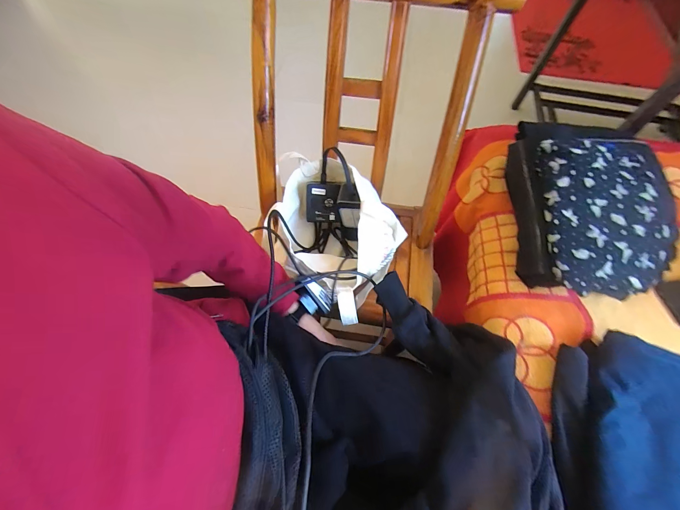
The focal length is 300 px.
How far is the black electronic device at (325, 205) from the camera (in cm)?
59.7
